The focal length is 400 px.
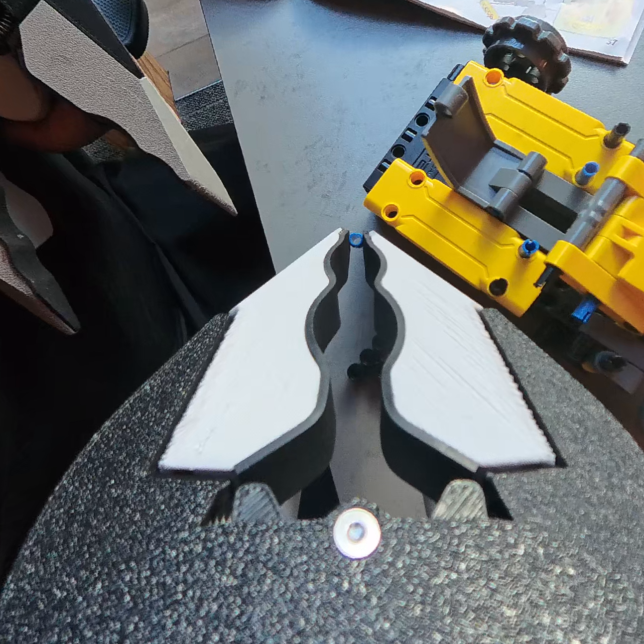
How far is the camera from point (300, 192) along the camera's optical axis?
0.194 meters

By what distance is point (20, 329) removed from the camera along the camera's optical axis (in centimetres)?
23.3

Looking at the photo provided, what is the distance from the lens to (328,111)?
0.639 ft

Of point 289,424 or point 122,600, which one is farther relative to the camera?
point 289,424

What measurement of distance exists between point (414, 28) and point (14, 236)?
21.0 centimetres

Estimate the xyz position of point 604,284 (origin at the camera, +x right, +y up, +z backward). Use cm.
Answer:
(8.5, 1.2, -11.2)

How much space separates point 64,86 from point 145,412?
14.9cm

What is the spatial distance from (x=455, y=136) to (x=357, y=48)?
112mm

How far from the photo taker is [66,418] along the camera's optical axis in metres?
0.249

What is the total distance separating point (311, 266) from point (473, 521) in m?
0.075

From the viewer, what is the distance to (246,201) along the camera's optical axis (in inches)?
12.13

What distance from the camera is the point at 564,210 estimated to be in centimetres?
13.1

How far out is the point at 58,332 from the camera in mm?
248

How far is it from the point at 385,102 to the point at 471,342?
0.502ft

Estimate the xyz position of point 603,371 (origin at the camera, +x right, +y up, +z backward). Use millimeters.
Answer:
(90, -15, -123)

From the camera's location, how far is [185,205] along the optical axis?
1.020ft

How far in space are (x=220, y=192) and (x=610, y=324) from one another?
6.35 inches

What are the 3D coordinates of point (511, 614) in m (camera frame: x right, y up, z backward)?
(0.021, -0.032, -0.047)

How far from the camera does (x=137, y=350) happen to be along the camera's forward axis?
28.5 centimetres
